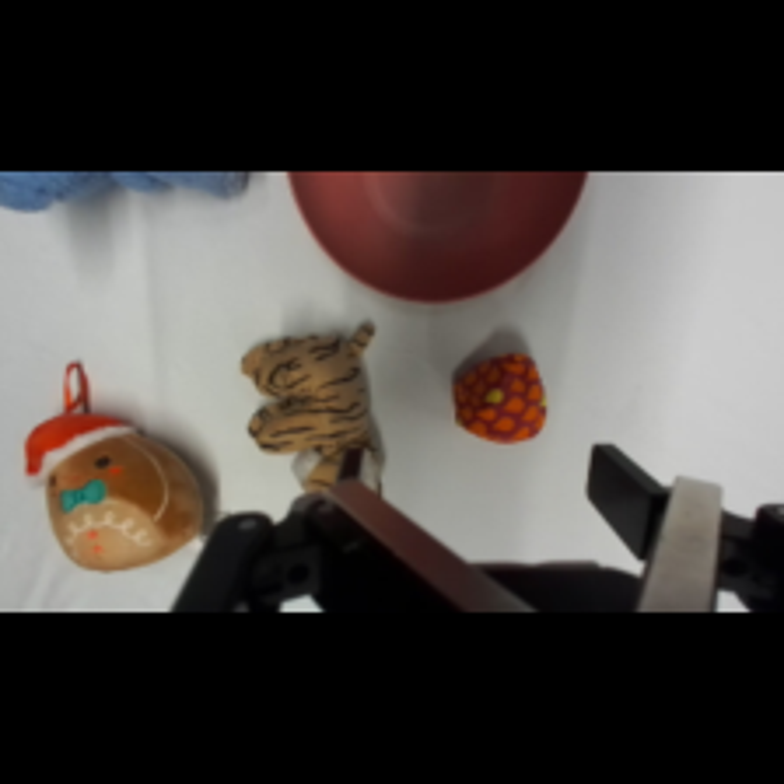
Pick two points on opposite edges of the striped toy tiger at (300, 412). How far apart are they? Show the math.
Real span ~ 8.5 cm
Edges: (252, 418), (367, 406)
Span in the image = sqrt((367 - 252)**2 + (418 - 406)**2) = 116 px
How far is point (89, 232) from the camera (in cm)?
30.4
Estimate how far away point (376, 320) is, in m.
0.319
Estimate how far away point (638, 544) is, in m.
0.119
